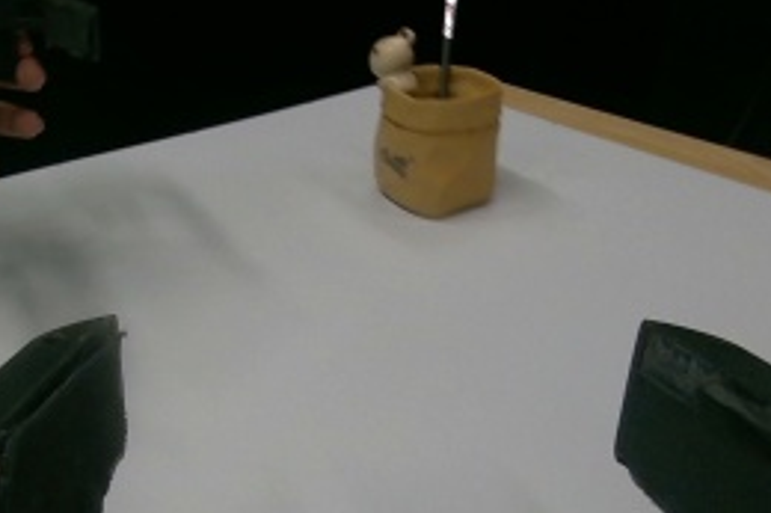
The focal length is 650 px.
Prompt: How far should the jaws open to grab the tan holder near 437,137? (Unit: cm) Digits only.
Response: 7.4

